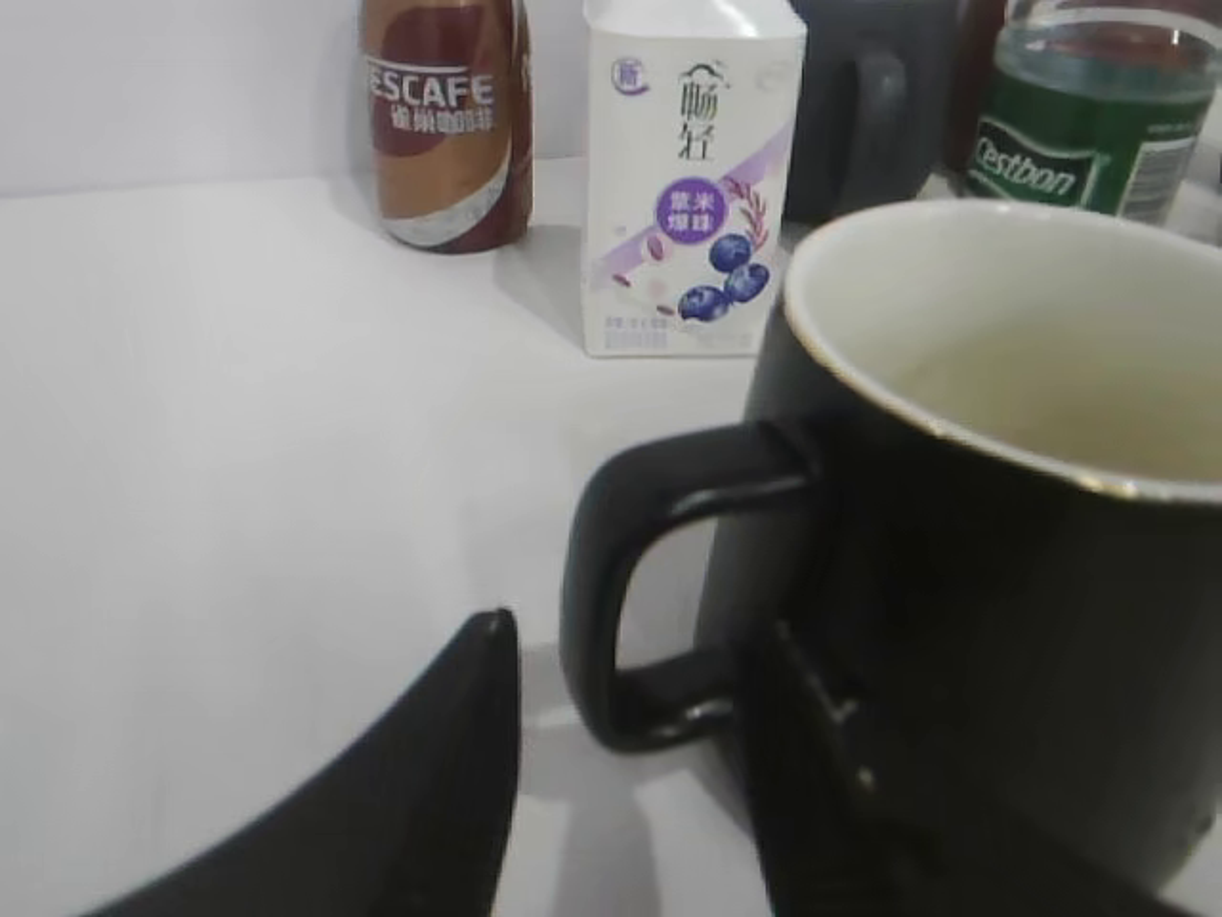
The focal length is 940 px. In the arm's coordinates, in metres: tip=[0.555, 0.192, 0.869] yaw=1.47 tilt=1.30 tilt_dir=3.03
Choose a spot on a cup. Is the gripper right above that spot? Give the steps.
Cup: pixel (991, 574)
Where the gripper would land: (605, 878)
Error right in the picture: about 0.040 m
Error up in the picture: about -0.001 m
Picture right, in the arm's axes = (cos(yaw), sin(yaw)) = (cos(1.47), sin(1.47)) = (0.101, 0.995)
Picture up, in the arm's axes = (-sin(yaw), cos(yaw)) = (-0.995, 0.101)
Move = error right * picture right + error up * picture up = 0.040 * (0.101, 0.995) + (-0.001) * (-0.995, 0.101) = (0.005, 0.040) m
New position = tip + move = (0.555, 0.192) + (0.005, 0.040) = (0.560, 0.232) m
Length of the move = sqrt(0.005^2 + 0.040^2) = 0.040 m
Lined up (within 0.02 m)? 0.040 >= 0.02, so no
